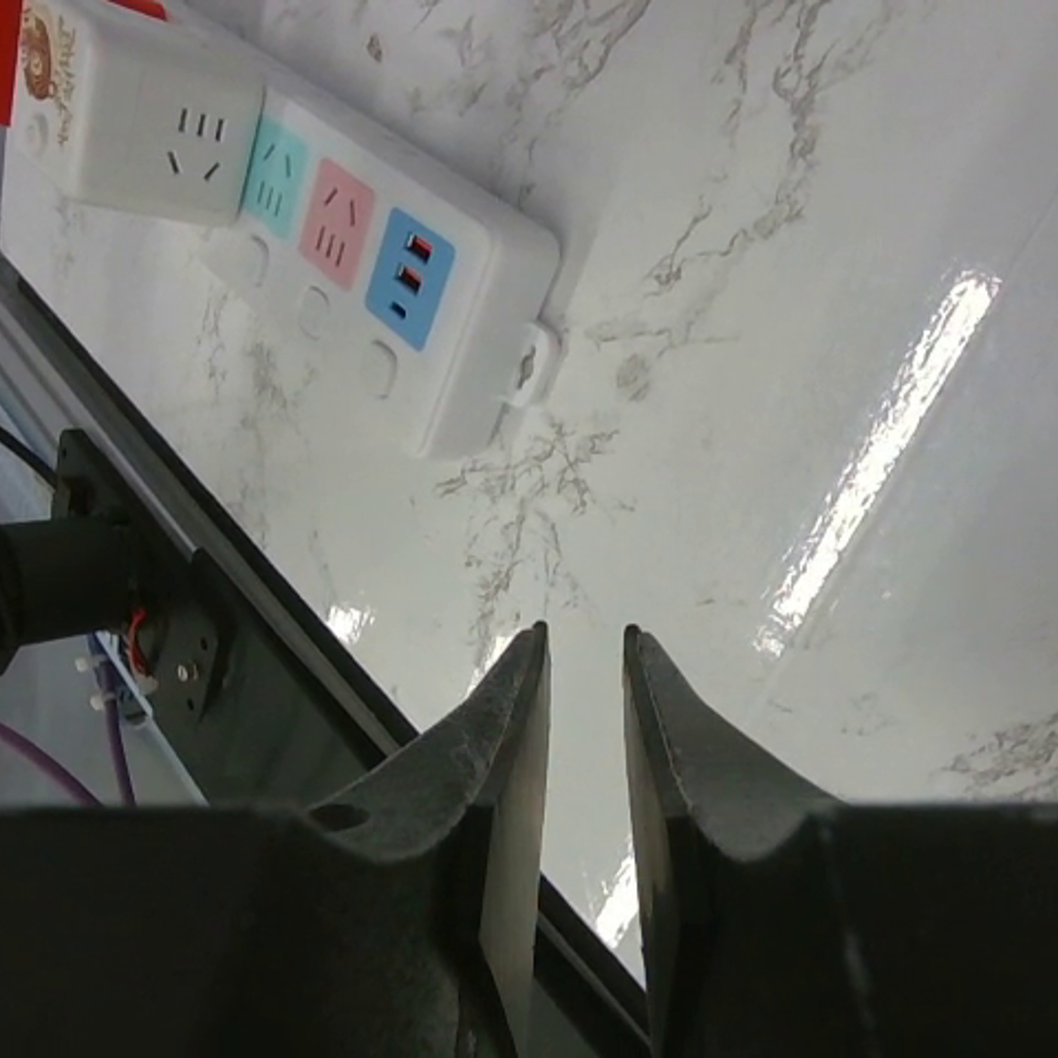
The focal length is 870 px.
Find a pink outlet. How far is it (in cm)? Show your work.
Pixel: (342, 203)
Endpoints: (325, 273), (348, 175)
Size in pixels = √((348 − 325)² + (273 − 175)²) = 101 px
Actual size ≈ 3.3 cm
Depth = focal length × actual size / size in pixels = 870 × 3.3 / 101 = 28.4 cm
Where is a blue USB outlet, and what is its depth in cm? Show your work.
Pixel: (411, 270)
Endpoints: (394, 328), (426, 225)
Size in pixels = √((426 − 394)² + (328 − 225)²) = 108 px
Actual size ≈ 3.3 cm
Depth = focal length × actual size / size in pixels = 870 × 3.3 / 108 = 26.6 cm
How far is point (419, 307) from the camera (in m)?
0.260
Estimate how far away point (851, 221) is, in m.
0.205
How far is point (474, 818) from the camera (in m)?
0.073
